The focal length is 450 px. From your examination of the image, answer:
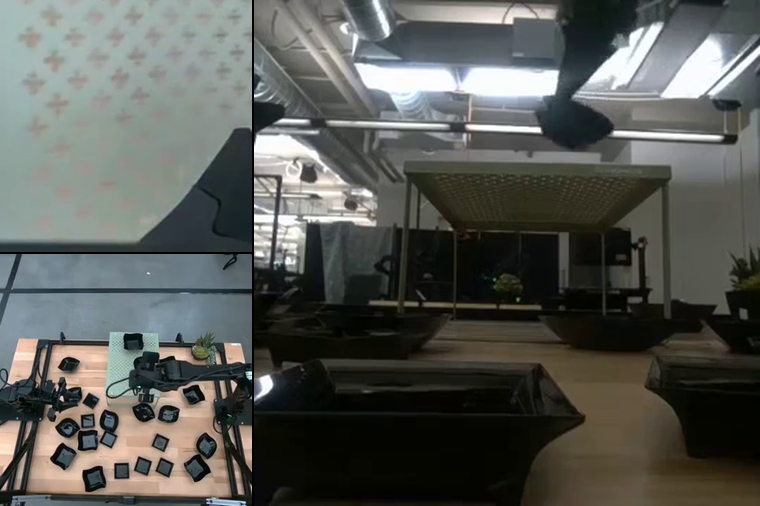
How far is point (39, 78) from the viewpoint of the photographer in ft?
0.55

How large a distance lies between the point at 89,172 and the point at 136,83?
0.04 metres

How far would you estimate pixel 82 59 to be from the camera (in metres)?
0.17

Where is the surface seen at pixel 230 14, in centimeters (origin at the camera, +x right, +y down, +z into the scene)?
(4.7, -5.0, 19.4)

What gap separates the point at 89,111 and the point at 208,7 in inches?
2.70

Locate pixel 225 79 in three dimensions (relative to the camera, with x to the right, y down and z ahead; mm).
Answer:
(44, -21, 197)

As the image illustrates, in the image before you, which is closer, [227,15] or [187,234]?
[187,234]

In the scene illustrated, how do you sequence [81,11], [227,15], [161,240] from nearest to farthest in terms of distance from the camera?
[161,240] < [81,11] < [227,15]

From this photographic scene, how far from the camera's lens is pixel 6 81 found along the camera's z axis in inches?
6.43

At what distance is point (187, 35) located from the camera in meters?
0.19

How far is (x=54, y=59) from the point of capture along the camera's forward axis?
168 millimetres

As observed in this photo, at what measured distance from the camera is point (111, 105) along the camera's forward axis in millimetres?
177

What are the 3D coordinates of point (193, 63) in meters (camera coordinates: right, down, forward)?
(0.029, -0.027, 0.191)

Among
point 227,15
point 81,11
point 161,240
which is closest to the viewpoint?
point 161,240

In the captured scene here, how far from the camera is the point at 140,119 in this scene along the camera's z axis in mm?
182

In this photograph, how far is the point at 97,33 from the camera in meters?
0.17

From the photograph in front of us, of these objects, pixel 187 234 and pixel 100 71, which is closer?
pixel 187 234

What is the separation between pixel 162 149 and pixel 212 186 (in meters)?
0.11

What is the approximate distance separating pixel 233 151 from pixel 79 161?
0.09 m

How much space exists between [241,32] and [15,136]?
105mm

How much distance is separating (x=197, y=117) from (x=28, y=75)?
0.07m

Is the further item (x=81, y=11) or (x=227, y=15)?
(x=227, y=15)

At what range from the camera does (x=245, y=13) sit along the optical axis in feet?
0.65
